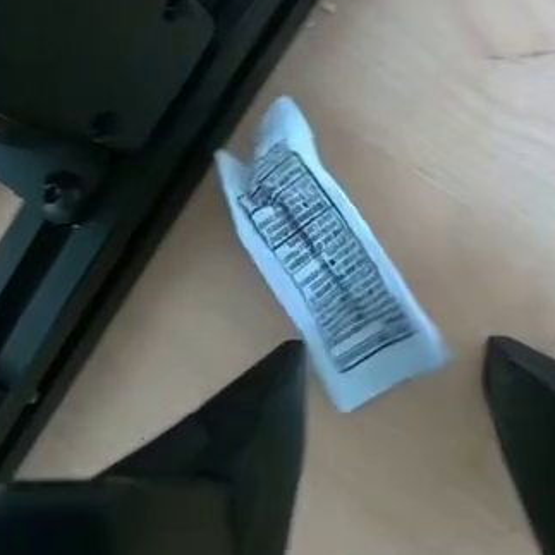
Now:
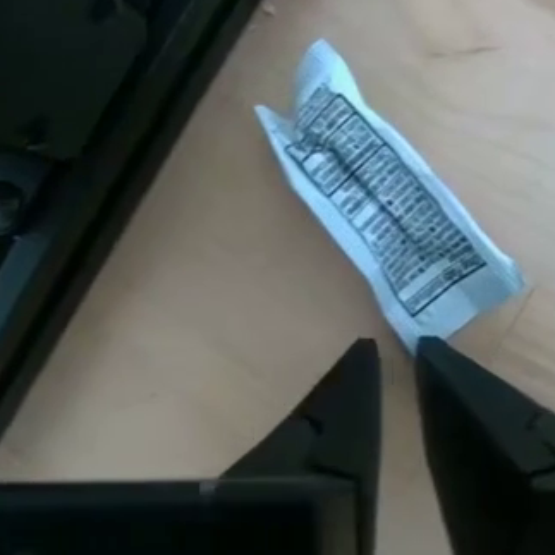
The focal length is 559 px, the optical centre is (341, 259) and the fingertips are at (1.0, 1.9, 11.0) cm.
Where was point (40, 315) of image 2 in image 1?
[92, 304]
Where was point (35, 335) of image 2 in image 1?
[86, 324]
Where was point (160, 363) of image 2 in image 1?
[204, 355]
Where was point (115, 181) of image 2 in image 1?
[171, 173]
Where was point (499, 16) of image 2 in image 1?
out of view
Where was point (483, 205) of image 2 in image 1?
[541, 214]
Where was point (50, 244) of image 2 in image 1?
[109, 232]
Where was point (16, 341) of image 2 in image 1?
[70, 329]
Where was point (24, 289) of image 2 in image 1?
[82, 279]
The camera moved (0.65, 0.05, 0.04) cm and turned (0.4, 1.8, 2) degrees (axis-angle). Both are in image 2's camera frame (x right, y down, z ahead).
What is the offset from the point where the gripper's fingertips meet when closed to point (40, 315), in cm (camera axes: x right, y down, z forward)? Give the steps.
Same point in image 1: (92, 304)
Lens distortion: small
With the camera's turn undone = (92, 304) rotated by (-0.4, -1.8, -2) degrees = (72, 318)
Shift in x = 72 - 40 = 32 px
Pixels from centre = 72 - 341 = -269 px
Depth = (focal length · move right - pixels from centre · move ahead) / shift = (559 · 0.65 - (-269) · 0.04) / 32 = (363.35 - (-10.76)) / 32 = 374.11 / 32 = 11.7 cm
Right of the camera = (x - centre x) · depth / focal length = (40 - 341) · 11.7 / 559 = -6.3 cm
Down from the camera = (y - centre y) · depth / focal length = (315 - 259) · 11.7 / 559 = 1.2 cm
Offset = (right, down, depth) - fingertips = (-6.3, 1.2, 11.7) - (1.0, 1.9, 11.0) = (-7.3, -0.7, 0.7) cm
Between the fingers? no
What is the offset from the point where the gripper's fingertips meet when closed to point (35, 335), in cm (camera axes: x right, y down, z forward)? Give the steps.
Same point in image 1: (86, 324)
Lens distortion: small
With the camera's turn undone = (86, 324) rotated by (-0.4, -1.8, -2) degrees = (67, 338)
Shift in x = 67 - 35 = 32 px
Pixels from centre = 67 - 341 = -274 px
Depth = (focal length · move right - pixels from centre · move ahead) / shift = (559 · 0.65 - (-274) · 0.04) / 32 = (363.35 - (-10.96)) / 32 = 374.31 / 32 = 11.7 cm
Right of the camera = (x - centre x) · depth / focal length = (35 - 341) · 11.7 / 559 = -6.4 cm
Down from the camera = (y - centre y) · depth / focal length = (335 - 259) · 11.7 / 559 = 1.6 cm
Offset = (right, down, depth) - fingertips = (-6.4, 1.6, 11.7) - (1.0, 1.9, 11.0) = (-7.4, -0.3, 0.7) cm
Between the fingers? no
